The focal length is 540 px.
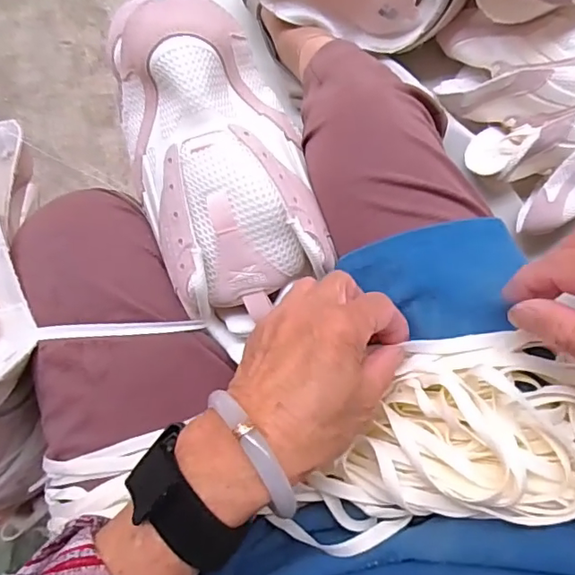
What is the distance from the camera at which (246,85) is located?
355 millimetres

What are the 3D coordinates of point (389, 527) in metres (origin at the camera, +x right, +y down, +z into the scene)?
(0.056, 0.133, 0.305)

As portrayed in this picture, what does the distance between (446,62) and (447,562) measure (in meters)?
0.621

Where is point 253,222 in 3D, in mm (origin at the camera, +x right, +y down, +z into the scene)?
(-21, -40, 325)

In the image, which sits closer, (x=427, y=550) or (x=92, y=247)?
(x=427, y=550)

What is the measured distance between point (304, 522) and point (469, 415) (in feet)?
0.399

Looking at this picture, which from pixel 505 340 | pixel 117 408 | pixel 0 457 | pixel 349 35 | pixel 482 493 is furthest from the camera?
pixel 349 35

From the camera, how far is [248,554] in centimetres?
32.1

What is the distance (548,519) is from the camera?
28.1 cm

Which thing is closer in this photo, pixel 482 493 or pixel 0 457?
pixel 482 493

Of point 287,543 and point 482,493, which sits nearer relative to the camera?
point 482,493

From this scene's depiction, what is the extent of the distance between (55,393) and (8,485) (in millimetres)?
140

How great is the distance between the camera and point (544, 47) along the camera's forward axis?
1.934ft

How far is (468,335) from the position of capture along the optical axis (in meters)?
0.313

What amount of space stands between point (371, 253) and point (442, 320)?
58mm

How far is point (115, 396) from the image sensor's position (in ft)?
1.123

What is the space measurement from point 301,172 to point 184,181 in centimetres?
8.0

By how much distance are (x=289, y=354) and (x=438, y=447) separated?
0.335 feet

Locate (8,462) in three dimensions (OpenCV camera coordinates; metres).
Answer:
(-0.216, 0.135, 0.417)

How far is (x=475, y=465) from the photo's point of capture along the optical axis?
0.949 ft

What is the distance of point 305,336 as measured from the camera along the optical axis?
26.0 cm

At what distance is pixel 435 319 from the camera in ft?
1.048

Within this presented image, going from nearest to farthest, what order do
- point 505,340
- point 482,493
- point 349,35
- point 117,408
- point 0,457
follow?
point 482,493 → point 505,340 → point 117,408 → point 0,457 → point 349,35
